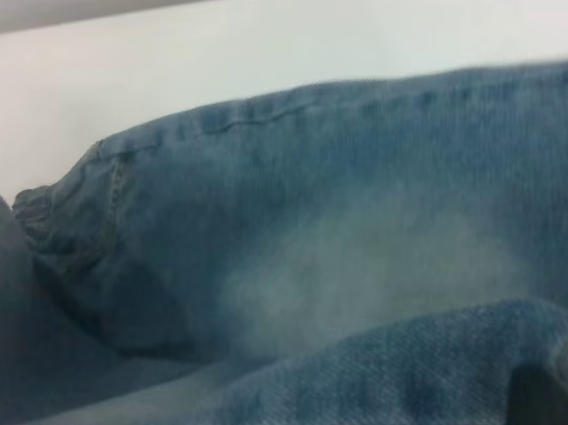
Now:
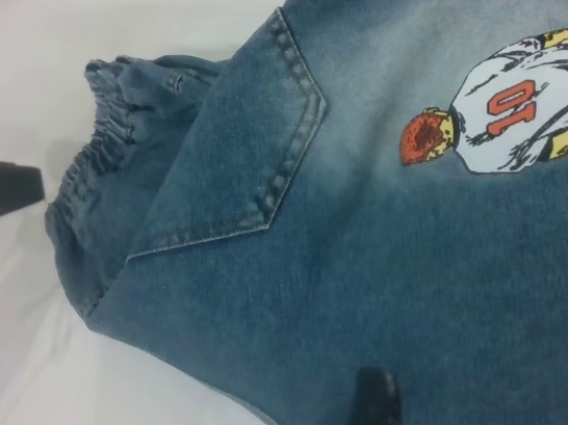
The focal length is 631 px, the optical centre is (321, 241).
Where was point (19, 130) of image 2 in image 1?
out of view
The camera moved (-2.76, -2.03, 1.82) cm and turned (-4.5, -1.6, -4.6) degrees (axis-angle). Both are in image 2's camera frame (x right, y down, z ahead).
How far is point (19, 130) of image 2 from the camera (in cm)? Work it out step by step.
Same point in image 1: out of view, so can't triangulate
Estimated depth: about 57.6 cm
